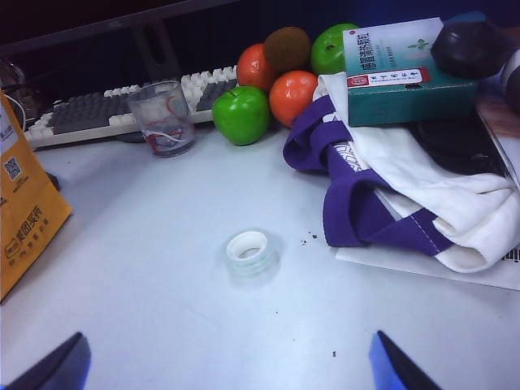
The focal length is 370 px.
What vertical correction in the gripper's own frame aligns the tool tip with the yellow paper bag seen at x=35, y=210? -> down: 14.4 cm
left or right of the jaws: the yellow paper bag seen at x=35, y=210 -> left
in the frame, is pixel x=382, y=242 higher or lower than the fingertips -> higher
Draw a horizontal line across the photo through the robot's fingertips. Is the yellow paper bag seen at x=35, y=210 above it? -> yes
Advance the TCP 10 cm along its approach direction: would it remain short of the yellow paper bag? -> yes
